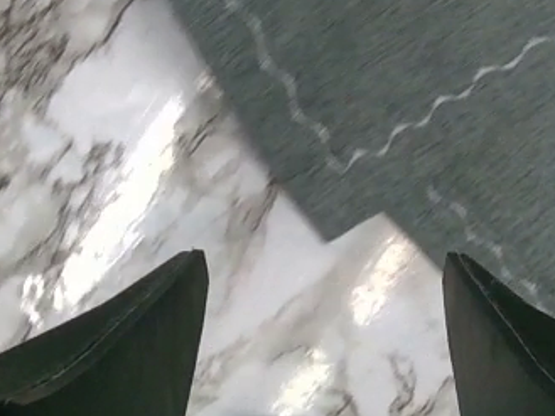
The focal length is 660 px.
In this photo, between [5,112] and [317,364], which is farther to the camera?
[317,364]

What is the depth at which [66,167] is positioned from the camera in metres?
0.247

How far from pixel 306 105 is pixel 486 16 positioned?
0.248ft

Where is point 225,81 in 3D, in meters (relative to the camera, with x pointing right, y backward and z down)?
(-0.018, -0.241, -0.046)

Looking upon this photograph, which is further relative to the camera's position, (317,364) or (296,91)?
(317,364)

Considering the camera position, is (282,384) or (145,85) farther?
(282,384)

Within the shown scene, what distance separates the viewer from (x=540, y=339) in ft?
0.296

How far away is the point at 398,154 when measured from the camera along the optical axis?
24.8 centimetres

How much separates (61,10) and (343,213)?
0.123m

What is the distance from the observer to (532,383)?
0.075 m

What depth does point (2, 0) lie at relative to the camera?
0.235 m

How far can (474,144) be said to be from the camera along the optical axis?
248mm

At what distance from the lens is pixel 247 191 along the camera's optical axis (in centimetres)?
25.0

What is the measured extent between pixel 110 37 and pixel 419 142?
11.8 cm

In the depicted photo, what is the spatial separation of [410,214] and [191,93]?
9.4 centimetres

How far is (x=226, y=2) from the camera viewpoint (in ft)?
0.768

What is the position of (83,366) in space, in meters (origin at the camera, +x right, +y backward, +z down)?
(-0.024, -0.087, 0.020)

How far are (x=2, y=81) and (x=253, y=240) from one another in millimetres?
105

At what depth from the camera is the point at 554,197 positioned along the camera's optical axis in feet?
0.831

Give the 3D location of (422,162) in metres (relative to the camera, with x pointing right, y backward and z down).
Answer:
(0.056, -0.249, -0.018)

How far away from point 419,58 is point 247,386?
0.473 ft
